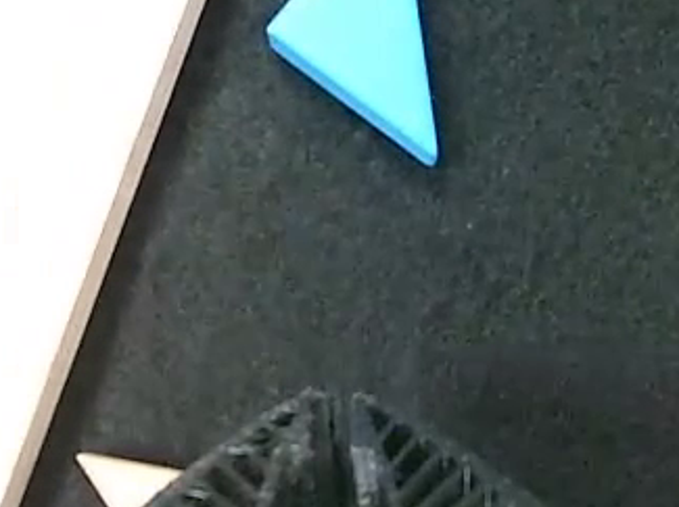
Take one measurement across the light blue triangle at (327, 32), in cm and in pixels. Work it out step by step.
True size ~ 2.4 cm
Endpoints: (269, 41), (420, 20)
Size in pixels = sqrt((420 - 269)**2 + (41 - 20)**2) = 152 px
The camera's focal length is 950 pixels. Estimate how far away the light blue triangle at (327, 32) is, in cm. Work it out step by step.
Distance from the camera = focal length * true size / size in pixels = 950 * 2.4 / 152 = 15.0 cm
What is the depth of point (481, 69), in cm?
16.1
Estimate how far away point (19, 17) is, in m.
0.151
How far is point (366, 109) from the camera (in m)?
0.152
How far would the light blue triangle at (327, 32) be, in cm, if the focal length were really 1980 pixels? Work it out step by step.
Distance from the camera = focal length * true size / size in pixels = 1980 * 2.4 / 152 = 31.3 cm
